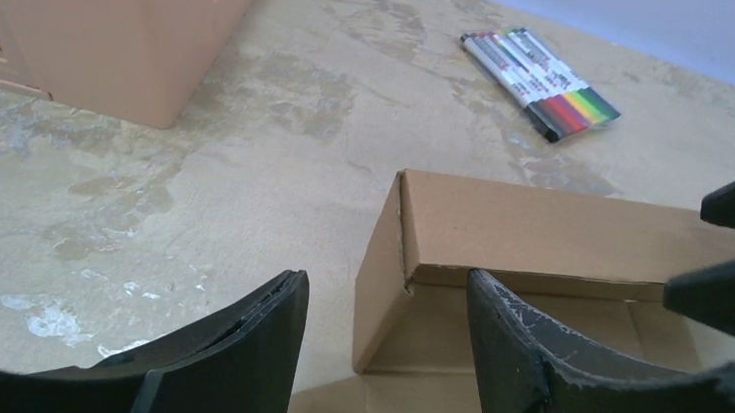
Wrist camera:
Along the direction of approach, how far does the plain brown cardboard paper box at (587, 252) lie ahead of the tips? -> ~1.4 cm
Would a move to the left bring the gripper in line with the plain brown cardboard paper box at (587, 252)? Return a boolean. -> false
